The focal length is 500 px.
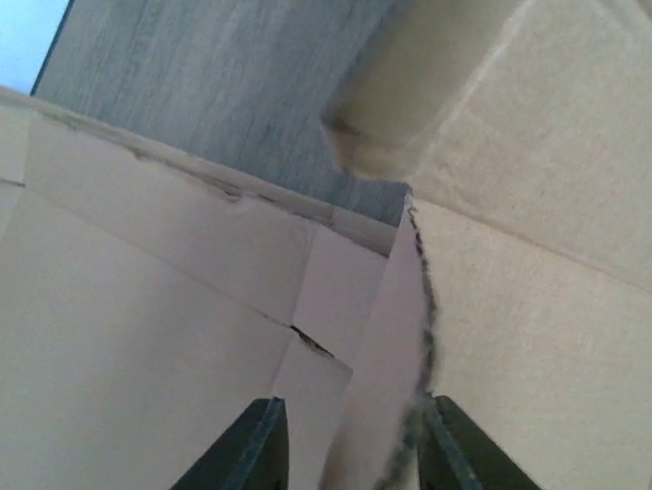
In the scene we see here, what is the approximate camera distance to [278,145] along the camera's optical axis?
12.02 inches

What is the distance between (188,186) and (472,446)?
255 millimetres

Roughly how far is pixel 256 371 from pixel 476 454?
0.21 metres

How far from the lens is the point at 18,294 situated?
364 mm

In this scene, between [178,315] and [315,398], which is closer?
[315,398]

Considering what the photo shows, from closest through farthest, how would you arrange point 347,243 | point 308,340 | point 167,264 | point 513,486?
point 513,486
point 347,243
point 308,340
point 167,264

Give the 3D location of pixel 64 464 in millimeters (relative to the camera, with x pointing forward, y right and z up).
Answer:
(318, -165, -139)

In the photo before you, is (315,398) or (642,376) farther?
(315,398)

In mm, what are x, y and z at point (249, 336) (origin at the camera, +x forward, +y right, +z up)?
(277, -42, -51)

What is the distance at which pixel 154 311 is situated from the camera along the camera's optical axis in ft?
1.01

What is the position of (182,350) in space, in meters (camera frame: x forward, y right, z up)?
(0.295, -0.084, -0.062)

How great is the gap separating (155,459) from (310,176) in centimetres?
18.8

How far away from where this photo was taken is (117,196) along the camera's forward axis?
0.33 m

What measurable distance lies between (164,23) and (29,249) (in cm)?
19.2

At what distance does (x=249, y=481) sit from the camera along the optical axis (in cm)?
7.2

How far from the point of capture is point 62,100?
402mm

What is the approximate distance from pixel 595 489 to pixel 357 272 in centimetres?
12.9

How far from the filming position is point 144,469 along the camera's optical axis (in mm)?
293

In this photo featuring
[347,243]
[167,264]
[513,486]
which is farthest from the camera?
[167,264]

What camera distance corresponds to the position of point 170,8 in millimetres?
368

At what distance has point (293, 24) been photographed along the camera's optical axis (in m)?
0.32

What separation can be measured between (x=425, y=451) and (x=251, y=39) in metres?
0.31

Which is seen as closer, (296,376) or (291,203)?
(296,376)
